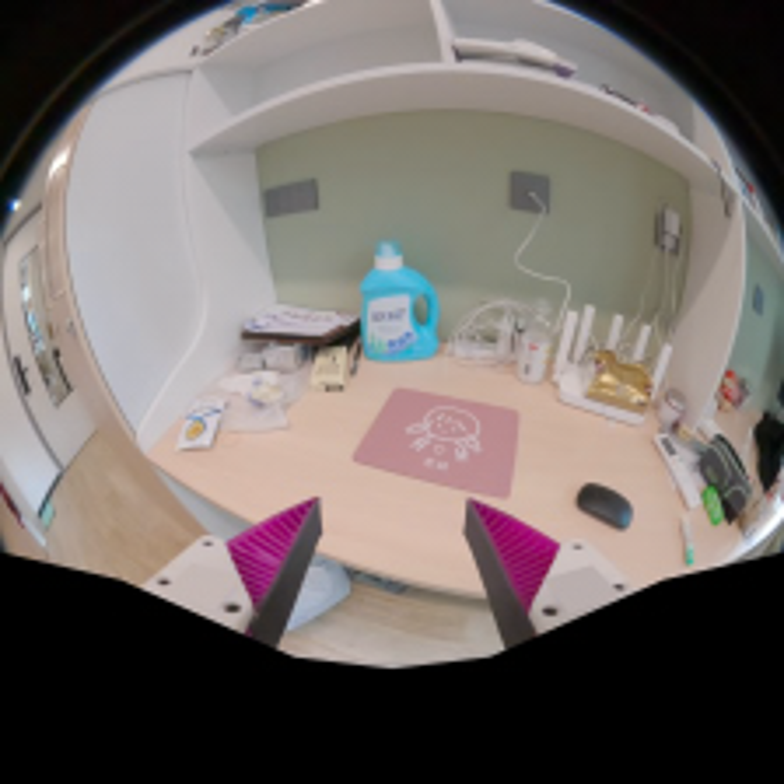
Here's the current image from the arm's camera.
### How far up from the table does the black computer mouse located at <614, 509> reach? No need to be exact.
24 mm.

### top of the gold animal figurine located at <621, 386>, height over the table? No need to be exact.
111 mm.

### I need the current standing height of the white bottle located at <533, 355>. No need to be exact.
176 mm.

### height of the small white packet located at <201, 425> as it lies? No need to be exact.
22 mm.

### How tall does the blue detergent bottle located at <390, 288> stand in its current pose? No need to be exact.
258 mm.

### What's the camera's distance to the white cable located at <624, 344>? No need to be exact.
592 mm.

